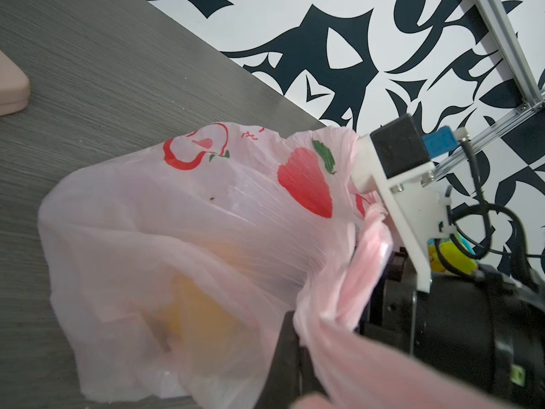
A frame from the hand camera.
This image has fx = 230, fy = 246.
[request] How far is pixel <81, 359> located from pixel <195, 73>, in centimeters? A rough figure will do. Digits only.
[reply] 38
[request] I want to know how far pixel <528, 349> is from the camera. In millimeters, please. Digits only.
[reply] 90
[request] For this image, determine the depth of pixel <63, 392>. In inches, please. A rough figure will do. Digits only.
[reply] 6
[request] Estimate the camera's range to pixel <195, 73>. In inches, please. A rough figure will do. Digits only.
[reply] 15
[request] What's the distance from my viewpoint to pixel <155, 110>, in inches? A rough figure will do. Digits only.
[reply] 12
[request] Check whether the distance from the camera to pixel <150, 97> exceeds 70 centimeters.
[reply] no
